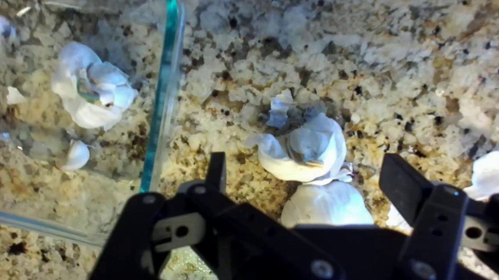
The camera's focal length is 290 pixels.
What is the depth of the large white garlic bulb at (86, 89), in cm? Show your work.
True size ≈ 4.2 cm
Edge pixels: (70, 113), (107, 61)
Size in pixels = √((107 − 70)² + (113 − 61)²) = 64 px
Distance = focal length × true size ÷ size in pixels = 290 × 4.2 ÷ 64 = 19.0 cm
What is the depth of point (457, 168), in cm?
20.3
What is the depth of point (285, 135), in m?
0.202
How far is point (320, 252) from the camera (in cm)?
7.5
